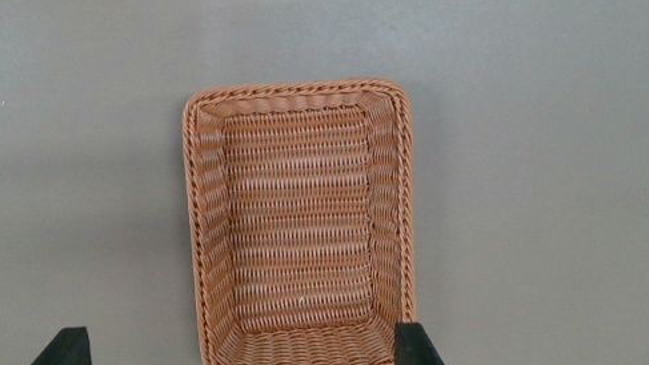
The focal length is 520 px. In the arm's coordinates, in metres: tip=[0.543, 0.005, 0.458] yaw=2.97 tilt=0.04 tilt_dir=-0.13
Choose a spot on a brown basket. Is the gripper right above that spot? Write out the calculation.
Brown basket: at (299, 167)
Spot straight below the gripper: (281, 151)
Offset right in the image ≈ 0.020 m
Offset up in the image ≈ -0.019 m
Image right, in the arm's axes = (cos(yaw), sin(yaw)) = (cos(2.97), sin(2.97)) = (-0.985, 0.171)
Image up, in the arm's axes = (-sin(yaw), cos(yaw)) = (-0.171, -0.985)
Move = offset right · image right + offset up · image up = 0.020 · (-0.985, 0.171) + (-0.019) · (-0.171, -0.985) = (-0.016, 0.022) m
New position = tip + move = (0.543, 0.005) + (-0.016, 0.022) = (0.527, 0.027) m
Length of the move = √((-0.016)² + 0.022²) = 0.027 m
Lined up (within 0.02 m)? 0.027 ≥ 0.02, so no
